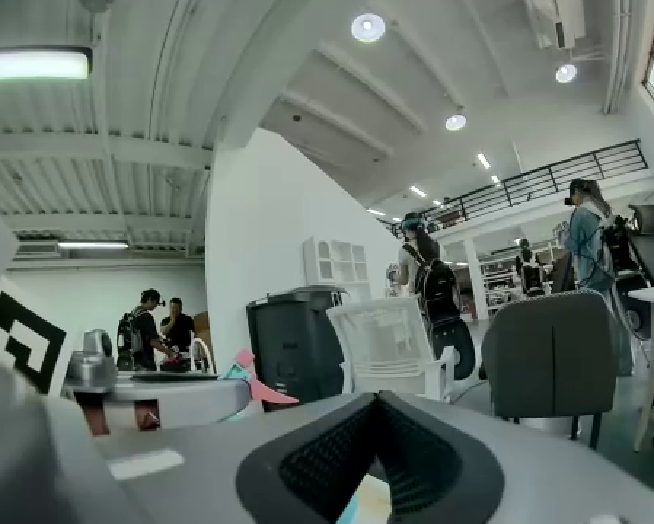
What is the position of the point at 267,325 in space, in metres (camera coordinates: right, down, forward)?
(-0.404, 0.410, 1.430)

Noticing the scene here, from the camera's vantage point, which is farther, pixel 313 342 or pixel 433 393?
pixel 313 342

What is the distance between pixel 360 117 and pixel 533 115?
420.6cm

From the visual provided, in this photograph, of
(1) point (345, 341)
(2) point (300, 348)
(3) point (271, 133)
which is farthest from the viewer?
(3) point (271, 133)

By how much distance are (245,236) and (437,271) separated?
4.732ft

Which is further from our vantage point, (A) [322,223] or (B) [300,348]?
(A) [322,223]

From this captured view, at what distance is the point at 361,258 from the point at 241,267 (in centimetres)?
217.9

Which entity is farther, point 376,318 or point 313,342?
point 313,342

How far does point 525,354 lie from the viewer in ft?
1.337

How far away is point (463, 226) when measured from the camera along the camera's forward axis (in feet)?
14.874

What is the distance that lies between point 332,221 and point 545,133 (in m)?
5.140

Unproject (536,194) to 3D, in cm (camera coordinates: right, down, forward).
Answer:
(451.3, -167.5, 342.8)

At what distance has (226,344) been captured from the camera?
1.446 meters

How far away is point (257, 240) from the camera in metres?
1.789

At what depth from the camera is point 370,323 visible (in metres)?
0.908

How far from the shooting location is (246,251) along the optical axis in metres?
1.714

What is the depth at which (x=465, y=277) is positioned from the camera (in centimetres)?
523.1

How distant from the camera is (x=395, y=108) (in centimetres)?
467.2

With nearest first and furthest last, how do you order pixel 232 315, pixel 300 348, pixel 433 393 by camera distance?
pixel 433 393 < pixel 300 348 < pixel 232 315

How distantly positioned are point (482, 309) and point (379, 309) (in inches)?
185.16

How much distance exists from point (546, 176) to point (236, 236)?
580.8 centimetres

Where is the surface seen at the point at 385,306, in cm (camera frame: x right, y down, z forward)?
(22.9, 17.7, 83.9)

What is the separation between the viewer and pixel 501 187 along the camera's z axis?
4.161 m
